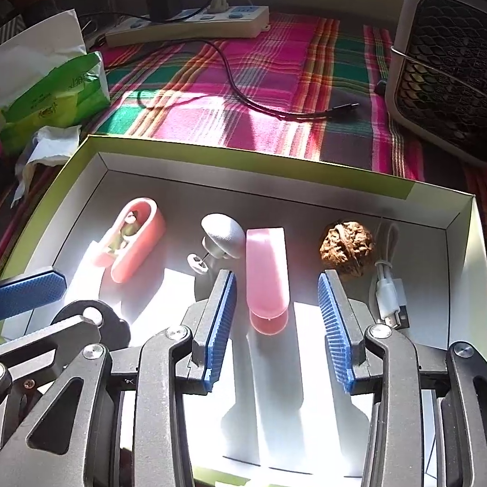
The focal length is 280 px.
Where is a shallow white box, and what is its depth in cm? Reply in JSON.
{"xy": [277, 192], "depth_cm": 15.9}
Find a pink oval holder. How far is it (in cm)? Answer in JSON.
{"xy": [134, 241], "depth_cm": 13.3}
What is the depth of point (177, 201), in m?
0.166
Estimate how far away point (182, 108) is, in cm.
22.0
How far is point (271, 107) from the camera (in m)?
0.219
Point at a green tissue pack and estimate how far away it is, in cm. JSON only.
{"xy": [50, 100], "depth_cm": 19.6}
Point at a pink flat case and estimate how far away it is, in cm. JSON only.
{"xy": [266, 280], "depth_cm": 11.4}
